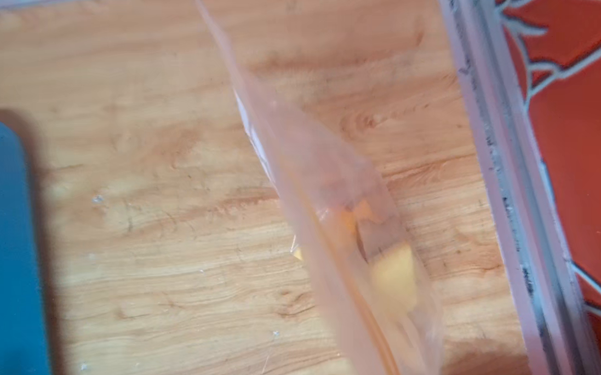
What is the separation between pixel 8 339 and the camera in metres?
0.291

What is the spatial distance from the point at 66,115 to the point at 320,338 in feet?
0.898

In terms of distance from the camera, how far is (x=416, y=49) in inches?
13.10

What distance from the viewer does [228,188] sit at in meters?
0.313

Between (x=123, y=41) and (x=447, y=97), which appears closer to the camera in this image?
(x=447, y=97)

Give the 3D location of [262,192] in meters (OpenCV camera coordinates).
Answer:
(-0.029, 0.005, 0.310)

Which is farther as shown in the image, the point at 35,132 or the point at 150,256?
the point at 35,132

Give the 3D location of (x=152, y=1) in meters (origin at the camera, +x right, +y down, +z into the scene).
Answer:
(-0.130, -0.153, 0.369)

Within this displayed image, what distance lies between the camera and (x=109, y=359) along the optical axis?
0.284 metres

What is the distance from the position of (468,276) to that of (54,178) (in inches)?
13.49

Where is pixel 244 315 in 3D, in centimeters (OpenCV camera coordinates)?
(-4.3, 9.3, 28.4)

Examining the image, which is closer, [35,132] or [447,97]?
[447,97]

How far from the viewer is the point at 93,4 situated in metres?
0.372

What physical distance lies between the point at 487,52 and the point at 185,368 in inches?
14.71

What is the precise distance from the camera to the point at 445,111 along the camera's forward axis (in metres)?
0.314

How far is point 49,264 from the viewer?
308 millimetres

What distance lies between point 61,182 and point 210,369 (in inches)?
7.38

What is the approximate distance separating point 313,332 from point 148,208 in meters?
0.162

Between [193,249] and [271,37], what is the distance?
186mm

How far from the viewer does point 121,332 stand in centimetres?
28.9

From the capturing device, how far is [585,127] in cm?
27.2
